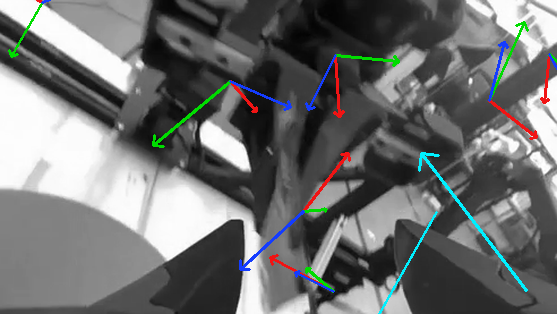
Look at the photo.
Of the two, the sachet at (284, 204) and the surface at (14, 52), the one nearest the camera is the sachet at (284, 204).
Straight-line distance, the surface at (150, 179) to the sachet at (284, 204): 46.9 cm.
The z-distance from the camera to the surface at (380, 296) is 270.9 cm.
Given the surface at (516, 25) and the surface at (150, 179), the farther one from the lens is the surface at (516, 25).
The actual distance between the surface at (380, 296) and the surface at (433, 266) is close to 292.0 cm.
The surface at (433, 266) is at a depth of 8.0 cm.
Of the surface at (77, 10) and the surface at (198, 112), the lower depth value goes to the surface at (198, 112).
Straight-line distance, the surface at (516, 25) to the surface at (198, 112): 493.6 cm.
